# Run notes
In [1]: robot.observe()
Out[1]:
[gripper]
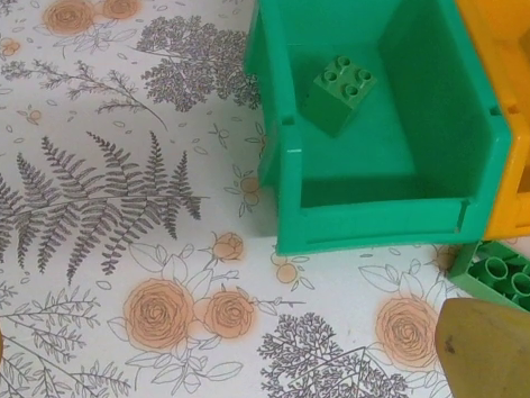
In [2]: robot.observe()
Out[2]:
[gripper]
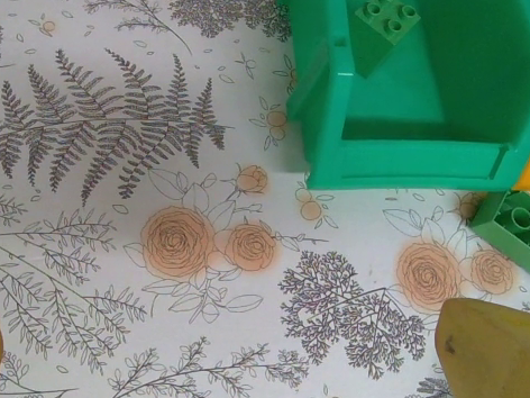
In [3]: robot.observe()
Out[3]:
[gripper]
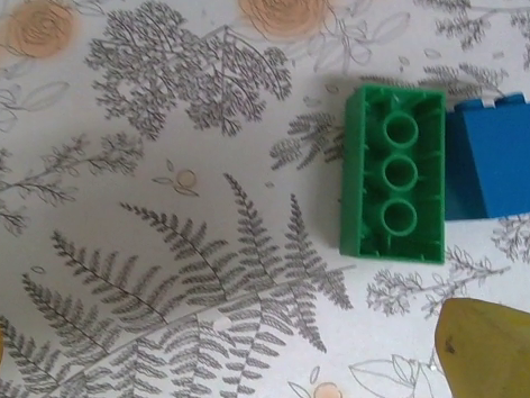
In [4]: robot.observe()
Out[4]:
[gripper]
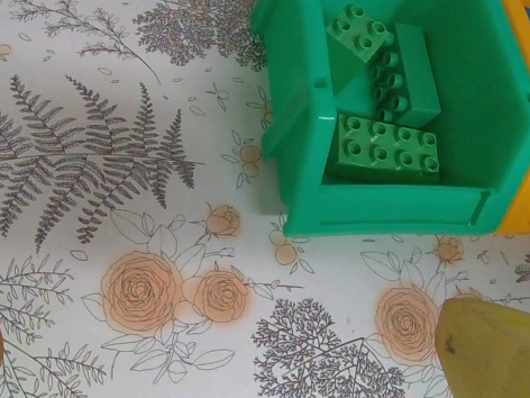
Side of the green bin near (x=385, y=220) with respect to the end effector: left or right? Right.
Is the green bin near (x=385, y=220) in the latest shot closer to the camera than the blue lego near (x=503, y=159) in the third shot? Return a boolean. False
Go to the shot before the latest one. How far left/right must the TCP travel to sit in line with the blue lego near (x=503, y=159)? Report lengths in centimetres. Right by 10.1 cm.
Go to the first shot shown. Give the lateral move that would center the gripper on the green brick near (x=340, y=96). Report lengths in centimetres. Right by 8.0 cm.
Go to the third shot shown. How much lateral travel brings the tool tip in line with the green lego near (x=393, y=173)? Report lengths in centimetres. Right by 6.9 cm.
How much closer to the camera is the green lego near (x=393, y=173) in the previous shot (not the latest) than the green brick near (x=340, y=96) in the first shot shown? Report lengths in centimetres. 10.8 cm.
